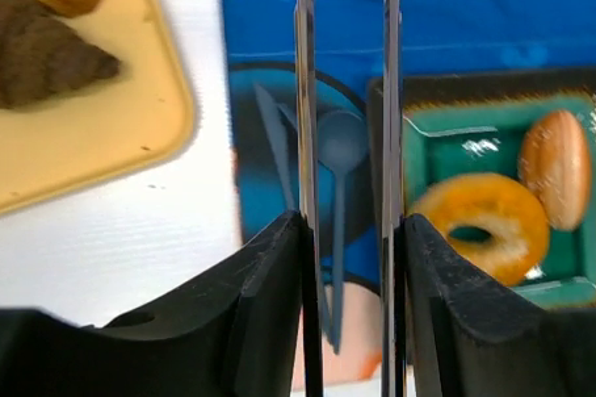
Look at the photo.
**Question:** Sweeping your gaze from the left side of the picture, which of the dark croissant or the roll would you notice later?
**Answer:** the roll

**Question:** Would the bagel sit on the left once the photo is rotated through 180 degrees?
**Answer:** yes

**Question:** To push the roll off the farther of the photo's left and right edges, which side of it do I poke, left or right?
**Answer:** right

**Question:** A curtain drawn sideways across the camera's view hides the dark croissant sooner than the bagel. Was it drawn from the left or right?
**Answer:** left

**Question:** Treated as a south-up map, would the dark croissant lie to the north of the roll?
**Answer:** no

